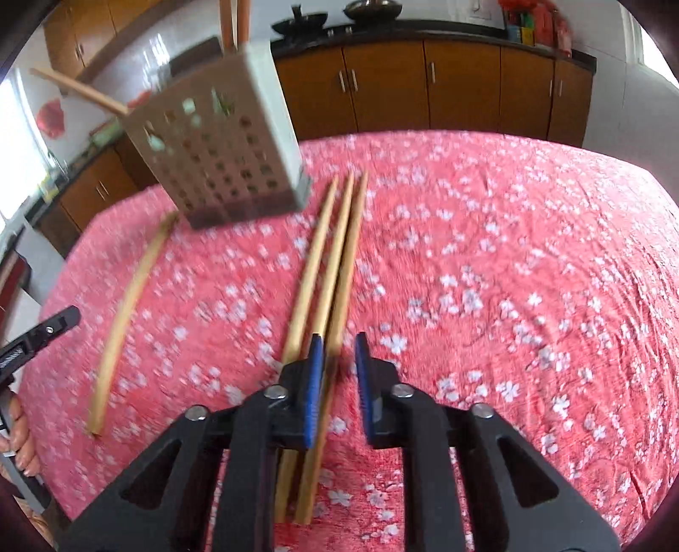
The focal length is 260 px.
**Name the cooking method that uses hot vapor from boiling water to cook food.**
Steaming

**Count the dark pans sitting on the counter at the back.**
Two pans

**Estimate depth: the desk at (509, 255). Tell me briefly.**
Estimated at 0.150 metres.

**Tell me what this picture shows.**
A gripper reaches over a flower-patterned table with wooden sticks and a container with holes on it, in a kitchen with brown cabinets.

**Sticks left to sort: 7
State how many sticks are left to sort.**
There are 7 sticks left to sort.

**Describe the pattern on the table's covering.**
It has small white flowers scattered over a pinkish-red background.

